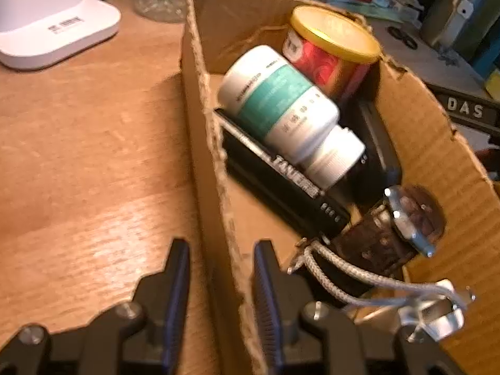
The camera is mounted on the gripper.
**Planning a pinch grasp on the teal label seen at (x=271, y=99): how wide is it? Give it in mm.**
18 mm

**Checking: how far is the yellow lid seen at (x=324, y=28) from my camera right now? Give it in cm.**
15.9 cm

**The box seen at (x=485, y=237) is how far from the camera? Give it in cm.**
10.6 cm

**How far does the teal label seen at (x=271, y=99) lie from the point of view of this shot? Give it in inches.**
5.8 in

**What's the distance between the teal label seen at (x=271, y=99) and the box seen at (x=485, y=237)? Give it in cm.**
12.1 cm

